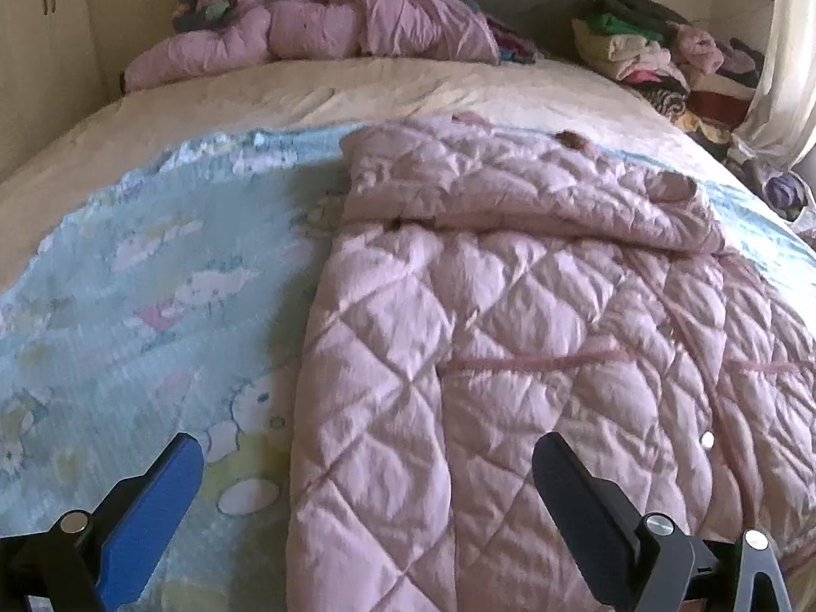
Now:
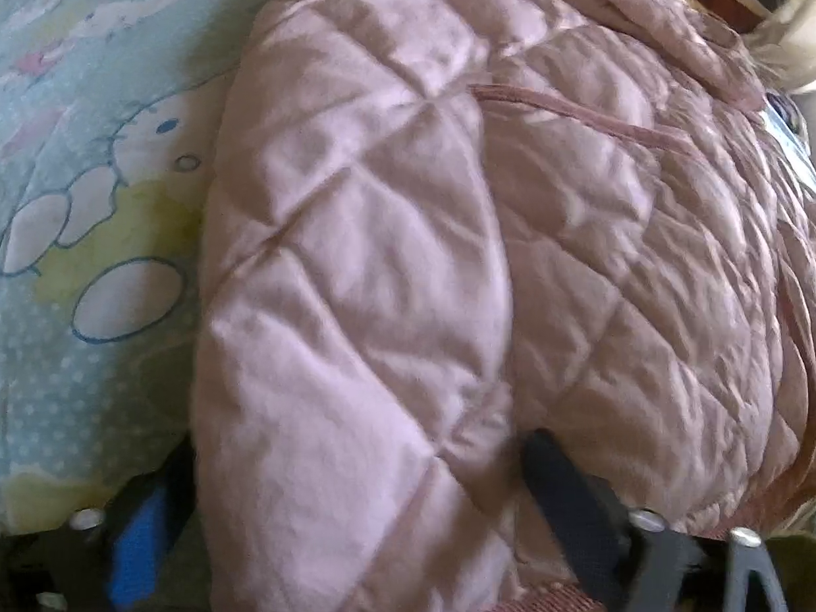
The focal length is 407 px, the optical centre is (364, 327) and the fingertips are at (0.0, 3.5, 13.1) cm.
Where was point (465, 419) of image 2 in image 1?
[423, 556]
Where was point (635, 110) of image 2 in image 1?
[563, 338]
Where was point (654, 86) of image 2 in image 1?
[593, 299]
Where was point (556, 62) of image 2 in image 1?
[502, 321]
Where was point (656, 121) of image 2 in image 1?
[587, 335]
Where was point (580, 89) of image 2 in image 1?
[519, 337]
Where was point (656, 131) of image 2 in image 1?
[577, 352]
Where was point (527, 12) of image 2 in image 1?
[491, 272]
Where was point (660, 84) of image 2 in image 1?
[604, 290]
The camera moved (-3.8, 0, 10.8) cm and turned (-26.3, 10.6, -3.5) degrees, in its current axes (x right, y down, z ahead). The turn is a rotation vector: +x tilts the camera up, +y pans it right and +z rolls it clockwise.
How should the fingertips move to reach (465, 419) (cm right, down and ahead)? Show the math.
Match in image 1: (423, 556)
Lens distortion: significant, but it mostly cancels in the depth
Without the rotation = (423, 556) rotated by (26.3, -10.6, 3.5) degrees = (337, 348)
Disparity in x = 337 - 465 = -128 px
Pixels from centre = 337 - 364 = -27 px
Depth = (focal length · move right - pixels from centre · move ahead) / disparity = (407 · (-3.8) - (-27) · 10.8) / (-128) = (-1546.6 - (-291.6)) / (-128) = -1255 / (-128) = 9.8 cm
Right of the camera = (x - centre x) · depth / focal length = (465 - 364) · 9.8 / 407 = 2.4 cm
Down from the camera = (y - centre y) · depth / focal length = (419 - 327) · 9.8 / 407 = 2.2 cm
Offset = (right, down, depth) - fingertips = (2.4, 2.2, 9.8) - (0.0, 3.5, 13.1) = (2.4, -1.3, -3.3) cm
Would closing now pinch that exact spot? no
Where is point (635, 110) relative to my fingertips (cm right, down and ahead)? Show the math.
Match in image 1: (563, 338)
Lens distortion: too large to triangulate
Depth ≈ 14.2 cm
Right of the camera ≈ 13.0 cm
Down from the camera ≈ -10.4 cm
Offset = (right, down, depth) - fingertips = (13.0, -10.4, 14.2) - (0.0, 3.5, 13.1) = (13.0, -13.9, 1.1) cm
Would closing now pinch that exact spot? no
